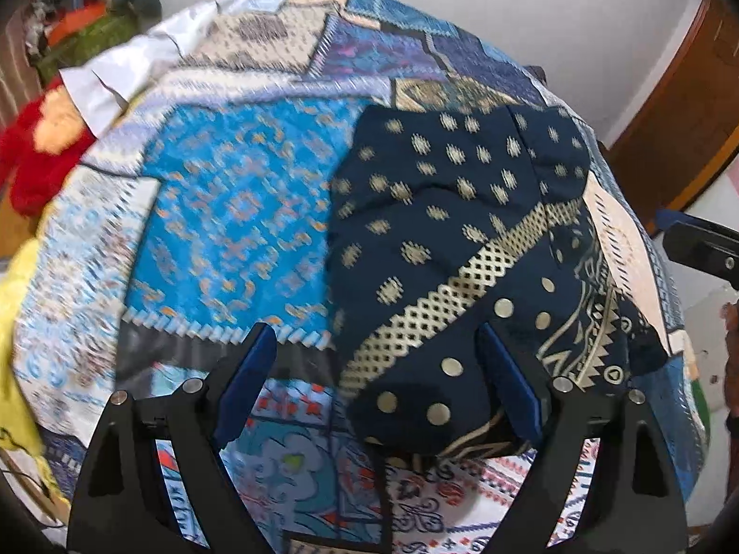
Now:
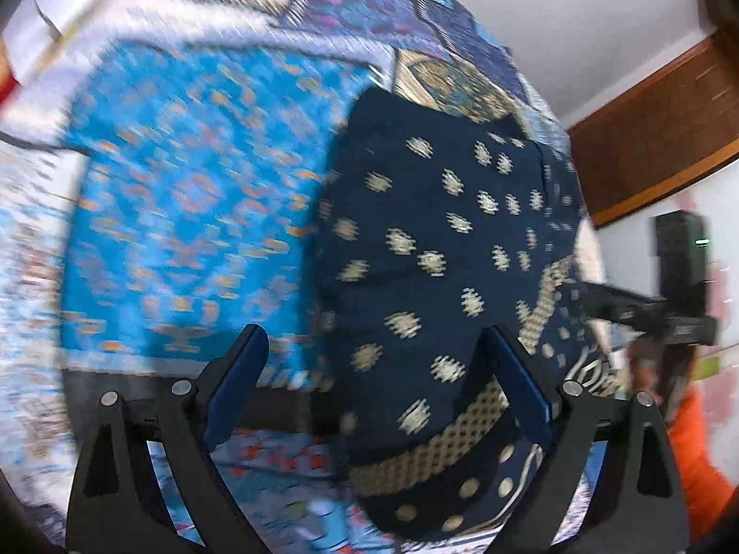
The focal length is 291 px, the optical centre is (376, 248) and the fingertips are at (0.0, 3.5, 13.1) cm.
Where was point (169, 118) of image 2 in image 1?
[222, 155]
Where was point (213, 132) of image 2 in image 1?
[255, 162]
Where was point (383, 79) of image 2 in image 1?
[383, 104]
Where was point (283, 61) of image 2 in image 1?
[302, 105]
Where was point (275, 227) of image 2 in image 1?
[303, 226]
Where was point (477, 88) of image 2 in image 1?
[470, 96]
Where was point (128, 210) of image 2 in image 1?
[192, 218]
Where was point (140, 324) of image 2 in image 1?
[193, 299]
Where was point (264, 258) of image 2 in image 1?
[293, 249]
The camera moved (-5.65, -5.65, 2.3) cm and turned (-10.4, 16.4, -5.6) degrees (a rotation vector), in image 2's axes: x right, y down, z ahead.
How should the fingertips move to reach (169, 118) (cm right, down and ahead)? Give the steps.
In image 1: (222, 155)
Lens distortion: too large to triangulate
Estimated depth ≈ 15.3 cm
Right of the camera ≈ -14.9 cm
Down from the camera ≈ -9.4 cm
Offset = (right, down, depth) − fingertips = (-14.9, -9.4, 15.3) − (0.0, 3.5, 13.1) = (-14.9, -12.9, 2.2) cm
Between the fingers? no
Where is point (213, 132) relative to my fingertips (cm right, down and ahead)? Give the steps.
In image 1: (255, 162)
Lens distortion: too large to triangulate
Estimated depth ≈ 17.4 cm
Right of the camera ≈ -11.8 cm
Down from the camera ≈ -8.4 cm
Offset = (right, down, depth) − fingertips = (-11.8, -8.4, 17.4) − (0.0, 3.5, 13.1) = (-11.8, -11.9, 4.3) cm
Between the fingers? no
